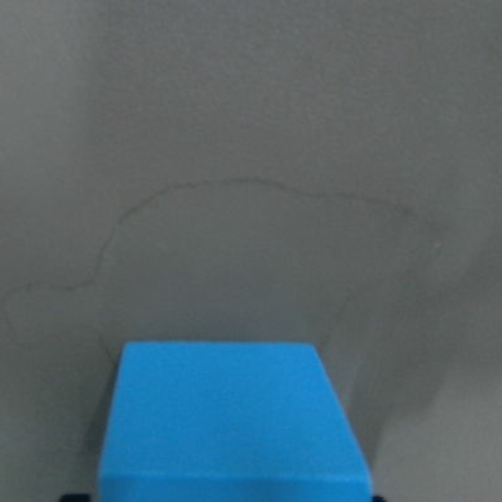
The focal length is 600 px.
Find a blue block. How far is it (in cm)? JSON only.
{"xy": [217, 422], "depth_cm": 11.8}
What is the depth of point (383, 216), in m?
0.14
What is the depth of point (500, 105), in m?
0.14
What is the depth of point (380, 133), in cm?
14.0
